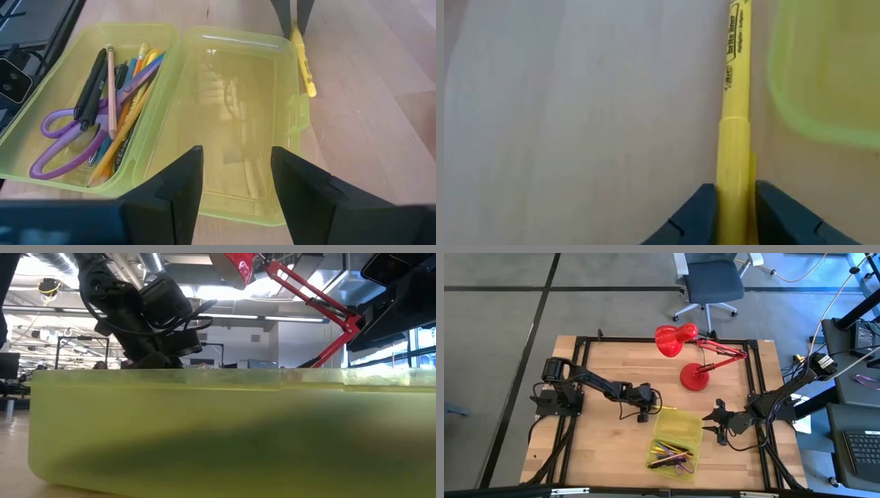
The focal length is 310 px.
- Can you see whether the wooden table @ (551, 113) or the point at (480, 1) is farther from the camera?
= point at (480, 1)
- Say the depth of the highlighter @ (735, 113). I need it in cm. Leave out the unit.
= 11
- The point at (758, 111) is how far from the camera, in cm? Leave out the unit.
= 11
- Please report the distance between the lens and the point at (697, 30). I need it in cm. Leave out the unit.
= 13
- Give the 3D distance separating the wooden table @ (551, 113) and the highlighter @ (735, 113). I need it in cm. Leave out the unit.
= 7
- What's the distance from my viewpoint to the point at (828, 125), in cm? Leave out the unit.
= 10
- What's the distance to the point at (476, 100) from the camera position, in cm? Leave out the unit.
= 13
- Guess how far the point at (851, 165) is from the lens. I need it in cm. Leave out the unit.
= 10
